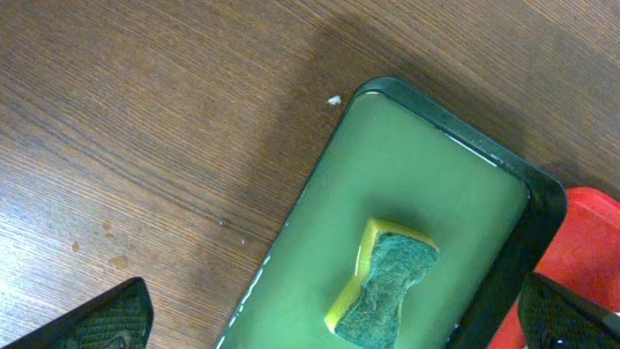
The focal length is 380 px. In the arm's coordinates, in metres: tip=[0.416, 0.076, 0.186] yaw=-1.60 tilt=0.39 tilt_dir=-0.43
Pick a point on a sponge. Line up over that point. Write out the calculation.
Sponge: at (397, 253)
Going straight down, the gripper lands at: (295, 181)
Gap right in the picture ≈ 0.075 m
Gap up in the picture ≈ -0.052 m
Picture right, in the arm's axes = (cos(yaw), sin(yaw)) = (cos(-1.60), sin(-1.60)) = (-0.029, -1.000)
Picture up, in the arm's axes = (-sin(yaw), cos(yaw)) = (1.000, -0.029)
Move = gap right × picture right + gap up × picture up = 0.075 × (-0.029, -1.000) + (-0.052) × (1.000, -0.029) = (-0.054, -0.073) m
Target = tip + move = (0.416, 0.076) + (-0.054, -0.073) = (0.362, 0.003) m
Length of the move = √((-0.054)² + (-0.073)²) = 0.091 m
Lined up before moving (within 0.02 m)? 0.091 ≥ 0.02, so no
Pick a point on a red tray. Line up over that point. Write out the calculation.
Red tray: at (615, 259)
Going straight down, the gripper lands at: (295, 181)
Gap right in the picture ≈ 0.294 m
Gap up in the picture ≈ -0.076 m
Picture right, in the arm's axes = (cos(yaw), sin(yaw)) = (cos(-1.60), sin(-1.60)) = (-0.029, -1.000)
Picture up, in the arm's axes = (-sin(yaw), cos(yaw)) = (1.000, -0.029)
Move = gap right × picture right + gap up × picture up = 0.294 × (-0.029, -1.000) + (-0.076) × (1.000, -0.029) = (-0.085, -0.292) m
Target = tip + move = (0.416, 0.076) + (-0.085, -0.292) = (0.331, -0.216) m
Length of the move = √((-0.085)² + (-0.292)²) = 0.304 m
Lined up before moving (within 0.02 m)? 0.304 ≥ 0.02, so no
